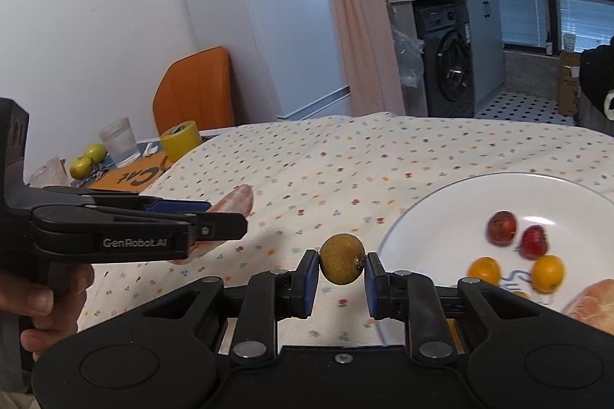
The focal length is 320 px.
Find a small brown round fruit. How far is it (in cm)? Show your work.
Pixel: (342, 259)
Edges: (342, 233), (342, 285)
Apparent size = 285 - 233 = 52 px
Real size ≈ 2.4 cm
Distance from the camera = focal length × real size / apparent size = 320 × 2.4 / 52 = 14.8 cm
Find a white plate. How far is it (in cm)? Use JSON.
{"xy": [441, 217], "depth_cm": 23.9}
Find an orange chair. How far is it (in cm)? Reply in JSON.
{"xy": [195, 94], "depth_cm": 112.8}
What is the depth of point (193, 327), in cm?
6.1
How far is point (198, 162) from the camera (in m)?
0.486
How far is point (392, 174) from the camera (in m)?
0.351
